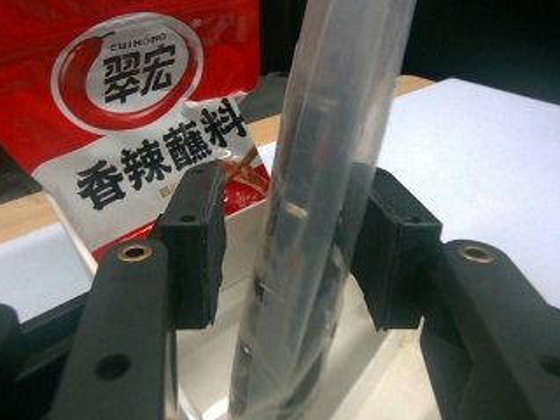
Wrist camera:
Which sits in front relative to the camera, the red pouch @ (133, 97) or point (522, 114)?
=> red pouch @ (133, 97)
From the camera's point of view, is point (266, 76) more than 2000 mm away? True or false?
=> True.
How long would a straight line from point (202, 272) to the red pouch @ (133, 97) be? Give it in millimeters. Just the number.
=> 164
Where along the depth axis is point (382, 401), counting from the camera? Give it in millimeters. Just the number.
=> 200
Point (231, 63) and point (202, 272): which is further from the camera?
=> point (231, 63)
How far is it from point (522, 114) over to point (382, 401)? Give it in millimeters. Just the number.
=> 481
From the camera, how far is point (492, 165)? Give it in millimeters. Just the number.
=> 409
i need the depth for point (259, 105)
Give it in millimeters. Just the number.
=> 2204
